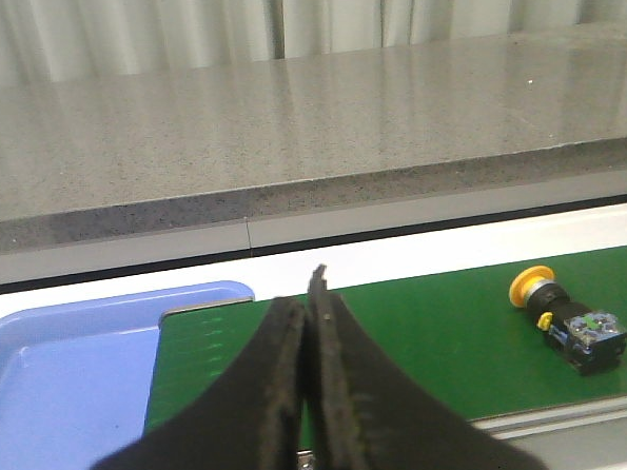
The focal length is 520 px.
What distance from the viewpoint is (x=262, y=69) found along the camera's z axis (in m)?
1.070

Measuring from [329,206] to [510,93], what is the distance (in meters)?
0.376

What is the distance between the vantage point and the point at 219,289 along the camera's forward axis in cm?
52.1

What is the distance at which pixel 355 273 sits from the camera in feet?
1.902

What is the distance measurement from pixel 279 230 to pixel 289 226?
0.041ft

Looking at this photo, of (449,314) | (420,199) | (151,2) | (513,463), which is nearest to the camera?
(513,463)

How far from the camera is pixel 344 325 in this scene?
10.1 centimetres

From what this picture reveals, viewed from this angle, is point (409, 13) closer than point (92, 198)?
No

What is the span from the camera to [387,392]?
0.253 feet

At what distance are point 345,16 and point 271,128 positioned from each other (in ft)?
1.599

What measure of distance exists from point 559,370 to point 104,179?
519 mm

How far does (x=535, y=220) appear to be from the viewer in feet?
2.111

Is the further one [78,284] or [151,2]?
[151,2]

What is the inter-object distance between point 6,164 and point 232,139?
0.300 meters

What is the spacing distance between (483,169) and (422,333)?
0.932 feet

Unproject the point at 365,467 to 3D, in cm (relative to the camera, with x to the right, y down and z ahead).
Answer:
(0.6, 2.7, 6.3)

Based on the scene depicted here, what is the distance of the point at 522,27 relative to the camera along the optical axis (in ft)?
3.905

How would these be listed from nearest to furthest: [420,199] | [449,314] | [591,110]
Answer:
[449,314], [420,199], [591,110]

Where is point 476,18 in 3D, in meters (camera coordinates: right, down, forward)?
(0.369, -0.489, 1.159)

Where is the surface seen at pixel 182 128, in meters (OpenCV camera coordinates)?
(-0.198, -0.162, 0.775)

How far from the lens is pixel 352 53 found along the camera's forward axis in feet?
3.692

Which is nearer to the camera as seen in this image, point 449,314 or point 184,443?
point 184,443

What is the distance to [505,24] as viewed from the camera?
1.150m
